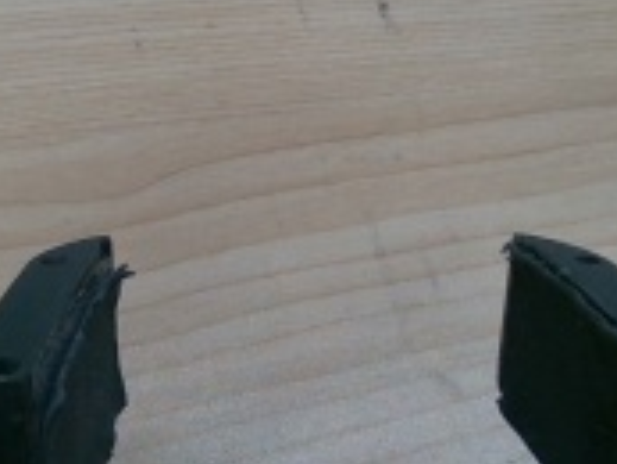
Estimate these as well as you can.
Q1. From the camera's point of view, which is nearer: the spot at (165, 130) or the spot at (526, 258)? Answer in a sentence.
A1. Looking at the spot at (165, 130) and the spot at (526, 258), the camera sits closer to the spot at (526, 258).

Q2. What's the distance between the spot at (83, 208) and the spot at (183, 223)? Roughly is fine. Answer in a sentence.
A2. The real-world distance between the spot at (83, 208) and the spot at (183, 223) is approximately 1 inch.

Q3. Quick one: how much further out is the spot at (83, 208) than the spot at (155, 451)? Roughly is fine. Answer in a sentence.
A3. Depth-wise, the spot at (83, 208) exceeds the spot at (155, 451) by 1 inch.

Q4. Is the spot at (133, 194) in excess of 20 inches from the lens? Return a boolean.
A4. false

